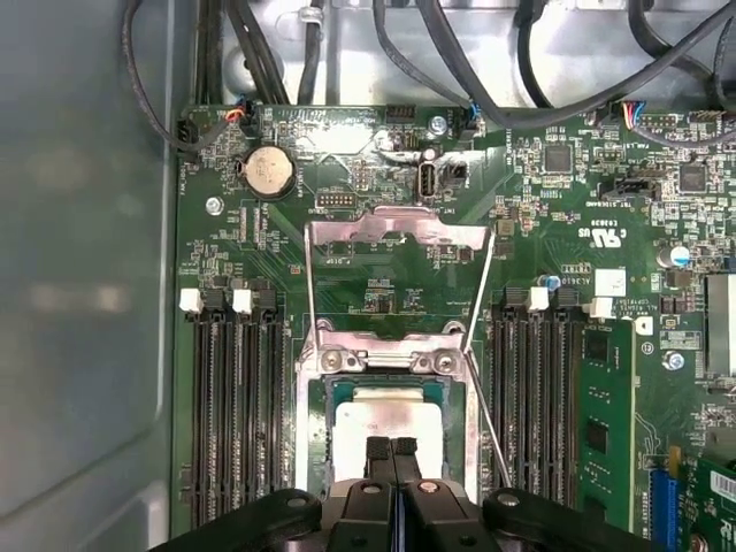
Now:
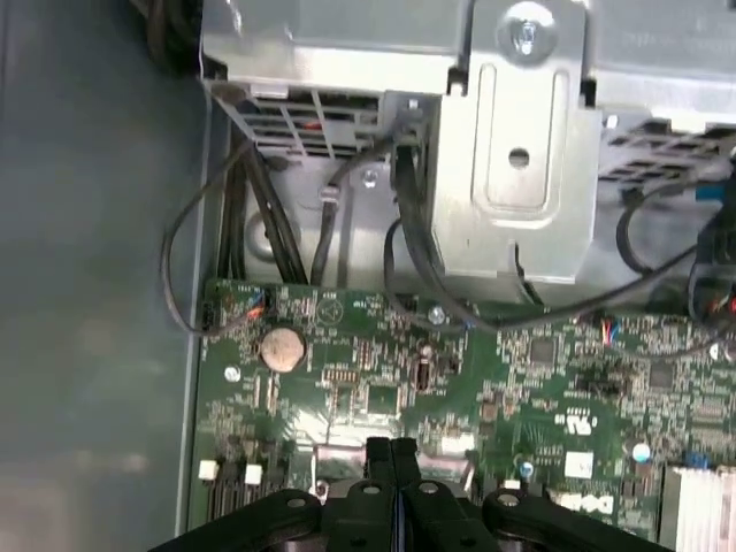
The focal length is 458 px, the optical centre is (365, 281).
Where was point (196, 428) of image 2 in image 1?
[177, 271]
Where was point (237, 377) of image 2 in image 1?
[220, 209]
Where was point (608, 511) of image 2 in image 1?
[648, 332]
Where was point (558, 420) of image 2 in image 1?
[582, 233]
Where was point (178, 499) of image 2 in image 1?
[160, 346]
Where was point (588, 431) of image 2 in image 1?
[617, 244]
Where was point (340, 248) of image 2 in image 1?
[328, 78]
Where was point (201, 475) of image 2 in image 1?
[184, 307]
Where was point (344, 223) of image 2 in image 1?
[330, 51]
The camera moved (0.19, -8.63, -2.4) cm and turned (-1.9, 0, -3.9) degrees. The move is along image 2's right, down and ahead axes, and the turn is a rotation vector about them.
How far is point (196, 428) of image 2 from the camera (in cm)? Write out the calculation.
Same point in image 1: (177, 271)
Lens distortion: small
Without the rotation = (177, 271) rotated by (1.9, 0, 3.9) degrees = (178, 243)
Shift in y = 243 − 428 = -185 px
Pixels from centre = 243 − 281 = -38 px
Depth = (focal length × move down − pixels from centre × move ahead) ÷ shift = (458 × (-8.63) − (-38) × (-2.4)) ÷ (-185) = (-3952.54 − 91.2) ÷ (-185) = -4043.74 ÷ (-185) = 21.9 cm
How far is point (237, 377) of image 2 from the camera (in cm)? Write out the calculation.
Same point in image 1: (220, 209)
Lens distortion: small
Without the rotation = (220, 209) rotated by (1.9, 0, 3.9) degrees = (225, 184)
Shift in y = 184 − 377 = -193 px
Pixels from centre = 184 − 281 = -97 px
Depth = (focal length × move down − pixels from centre × move ahead) ÷ shift = (458 × (-8.63) − (-97) × (-2.4)) ÷ (-193) = (-3952.54 − 232.8) ÷ (-193) = -4185.34 ÷ (-193) = 21.7 cm
